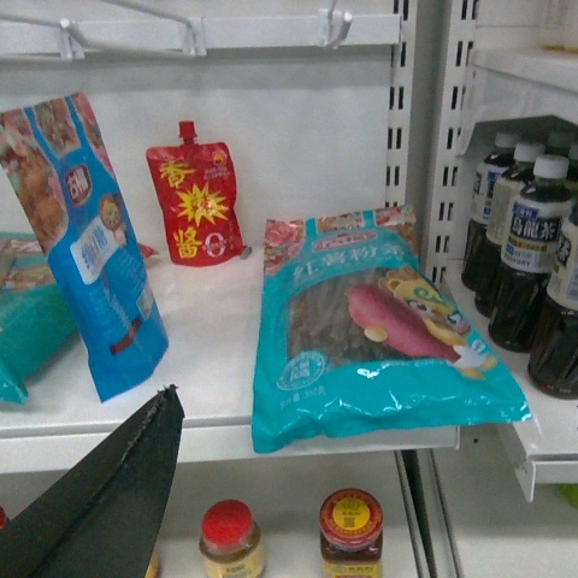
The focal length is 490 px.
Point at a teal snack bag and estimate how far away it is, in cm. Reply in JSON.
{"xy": [48, 143], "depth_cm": 33.7}
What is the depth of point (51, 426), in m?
0.379
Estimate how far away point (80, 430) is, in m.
0.380
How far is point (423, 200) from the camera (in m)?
0.693
